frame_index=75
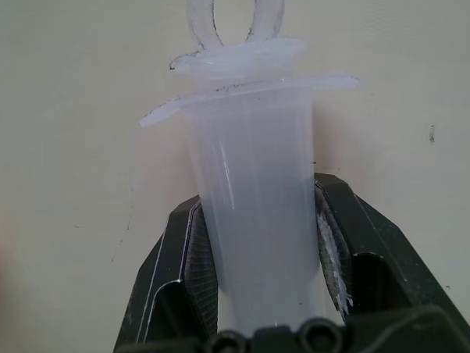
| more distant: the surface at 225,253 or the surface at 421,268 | surface at 225,253 |
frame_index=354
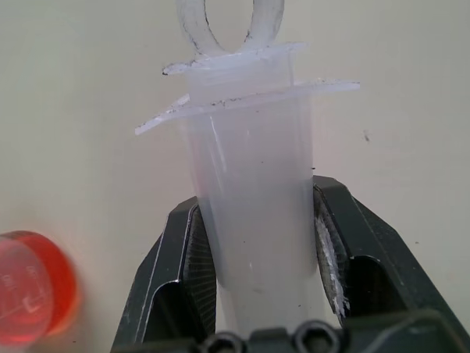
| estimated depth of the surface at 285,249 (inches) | 3.2 |
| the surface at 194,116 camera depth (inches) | 2.9 |
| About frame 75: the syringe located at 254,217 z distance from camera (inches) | 3.1 |
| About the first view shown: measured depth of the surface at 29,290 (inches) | 5.2 |
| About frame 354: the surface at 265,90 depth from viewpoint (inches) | 2.8 |
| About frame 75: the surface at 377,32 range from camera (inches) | 3.8 |
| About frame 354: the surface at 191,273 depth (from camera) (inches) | 2.6 |
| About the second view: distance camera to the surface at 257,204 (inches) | 3.0 |
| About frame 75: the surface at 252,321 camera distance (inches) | 3.5 |
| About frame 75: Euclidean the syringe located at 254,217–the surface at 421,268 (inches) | 1.5 |
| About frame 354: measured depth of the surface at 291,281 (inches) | 3.3 |
